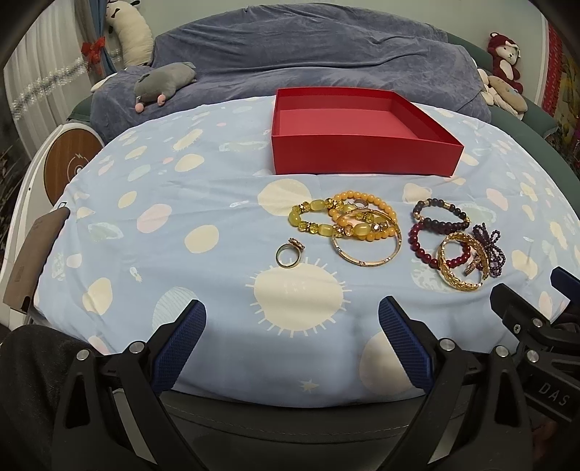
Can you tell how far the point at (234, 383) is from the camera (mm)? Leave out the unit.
117
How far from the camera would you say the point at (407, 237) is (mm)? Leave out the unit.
183
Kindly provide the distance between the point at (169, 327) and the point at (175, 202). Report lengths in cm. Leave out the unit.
19
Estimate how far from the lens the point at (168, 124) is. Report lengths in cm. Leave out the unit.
43
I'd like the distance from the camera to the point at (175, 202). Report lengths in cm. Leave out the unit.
23
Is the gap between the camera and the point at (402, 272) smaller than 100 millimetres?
No.
